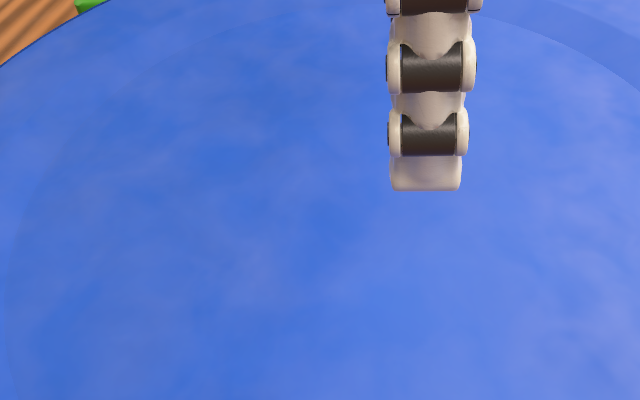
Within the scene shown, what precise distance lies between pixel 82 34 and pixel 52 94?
0.214ft

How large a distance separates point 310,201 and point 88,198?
0.420 feet

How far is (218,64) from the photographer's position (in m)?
0.391

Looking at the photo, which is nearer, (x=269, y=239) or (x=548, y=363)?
(x=548, y=363)

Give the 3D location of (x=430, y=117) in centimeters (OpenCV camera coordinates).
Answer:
(3.3, -2.4, 16.4)

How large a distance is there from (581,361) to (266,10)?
1.058ft

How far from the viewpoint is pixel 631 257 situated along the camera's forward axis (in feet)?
0.877

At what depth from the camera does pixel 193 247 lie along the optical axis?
29.1 centimetres

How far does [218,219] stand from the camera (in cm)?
30.2

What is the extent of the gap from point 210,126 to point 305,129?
0.199ft

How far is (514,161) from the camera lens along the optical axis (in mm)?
312

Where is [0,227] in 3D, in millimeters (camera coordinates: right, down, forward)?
(-175, 15, 306)

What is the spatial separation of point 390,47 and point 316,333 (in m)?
0.145

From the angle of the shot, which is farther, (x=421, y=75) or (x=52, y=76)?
(x=52, y=76)

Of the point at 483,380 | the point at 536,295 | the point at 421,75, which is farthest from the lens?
the point at 536,295

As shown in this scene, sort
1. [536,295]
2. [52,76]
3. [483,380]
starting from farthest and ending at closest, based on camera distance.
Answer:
[52,76] → [536,295] → [483,380]

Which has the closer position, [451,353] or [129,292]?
[451,353]

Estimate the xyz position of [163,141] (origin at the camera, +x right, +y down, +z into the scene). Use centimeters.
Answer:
(-9.7, -3.6, 34.5)

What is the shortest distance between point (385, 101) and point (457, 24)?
0.206 metres

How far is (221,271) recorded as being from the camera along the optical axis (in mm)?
280

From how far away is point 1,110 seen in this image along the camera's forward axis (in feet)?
1.178

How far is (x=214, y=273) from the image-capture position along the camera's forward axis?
280 millimetres

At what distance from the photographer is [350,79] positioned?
1.212 ft
